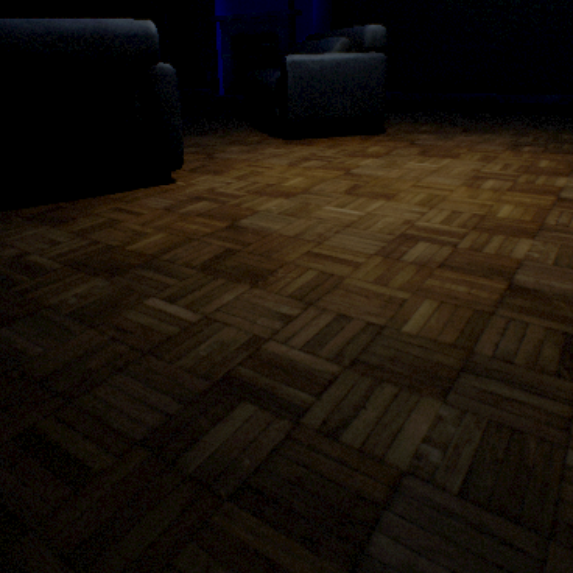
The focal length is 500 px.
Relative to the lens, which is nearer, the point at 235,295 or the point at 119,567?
the point at 119,567

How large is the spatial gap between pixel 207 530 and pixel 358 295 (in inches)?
38.5

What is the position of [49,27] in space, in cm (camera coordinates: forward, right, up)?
(240, -126, 137)

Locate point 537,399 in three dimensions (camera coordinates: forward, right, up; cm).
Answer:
(127, 59, -26)

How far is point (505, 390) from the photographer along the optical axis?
1297 millimetres

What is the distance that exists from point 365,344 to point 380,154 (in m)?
2.74

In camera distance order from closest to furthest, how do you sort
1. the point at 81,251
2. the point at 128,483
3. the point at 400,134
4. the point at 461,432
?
the point at 128,483 → the point at 461,432 → the point at 81,251 → the point at 400,134

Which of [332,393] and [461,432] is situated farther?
[332,393]

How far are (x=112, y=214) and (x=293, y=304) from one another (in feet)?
4.59

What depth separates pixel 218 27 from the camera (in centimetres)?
832

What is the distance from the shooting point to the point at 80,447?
1.11 m

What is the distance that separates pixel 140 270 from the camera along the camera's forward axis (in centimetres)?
194

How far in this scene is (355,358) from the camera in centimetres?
141

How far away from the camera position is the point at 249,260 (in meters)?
2.02

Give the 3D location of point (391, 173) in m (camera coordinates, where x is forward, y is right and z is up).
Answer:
(3.31, 0.70, 0.76)

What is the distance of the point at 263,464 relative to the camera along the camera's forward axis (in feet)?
3.54

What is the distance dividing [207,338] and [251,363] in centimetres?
18

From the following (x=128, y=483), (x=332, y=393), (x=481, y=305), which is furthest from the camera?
(x=481, y=305)

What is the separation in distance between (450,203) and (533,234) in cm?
53

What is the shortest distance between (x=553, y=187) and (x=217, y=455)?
105 inches

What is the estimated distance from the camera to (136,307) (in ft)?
5.49

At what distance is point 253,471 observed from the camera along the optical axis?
106 centimetres

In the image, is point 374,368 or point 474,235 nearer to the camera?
point 374,368
